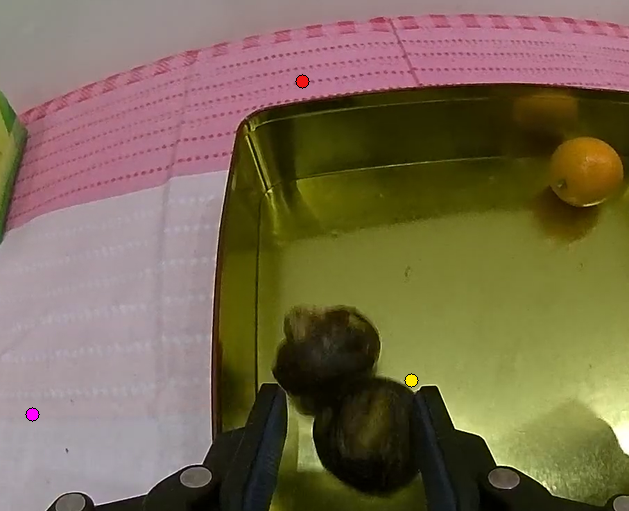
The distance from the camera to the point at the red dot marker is 27 centimetres.
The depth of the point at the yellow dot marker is 15 centimetres.
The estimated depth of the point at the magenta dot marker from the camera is 17 centimetres.
